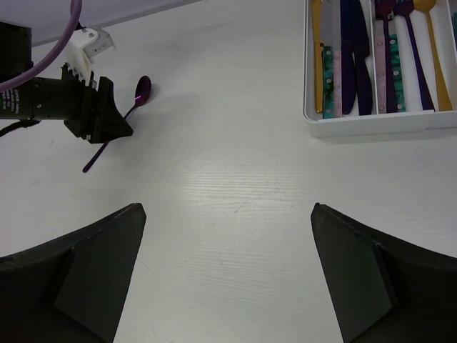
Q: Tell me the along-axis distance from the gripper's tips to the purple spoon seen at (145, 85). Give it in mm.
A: Approx. 359 mm.
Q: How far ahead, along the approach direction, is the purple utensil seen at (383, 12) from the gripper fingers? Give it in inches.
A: Approx. 12.8 in.
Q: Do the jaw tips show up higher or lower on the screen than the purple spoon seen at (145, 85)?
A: Lower.
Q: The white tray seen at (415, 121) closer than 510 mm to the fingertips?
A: Yep.
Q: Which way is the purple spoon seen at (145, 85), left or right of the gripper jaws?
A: Left.
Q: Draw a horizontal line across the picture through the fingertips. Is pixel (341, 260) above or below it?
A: Below.
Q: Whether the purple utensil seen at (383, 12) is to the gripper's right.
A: Yep.
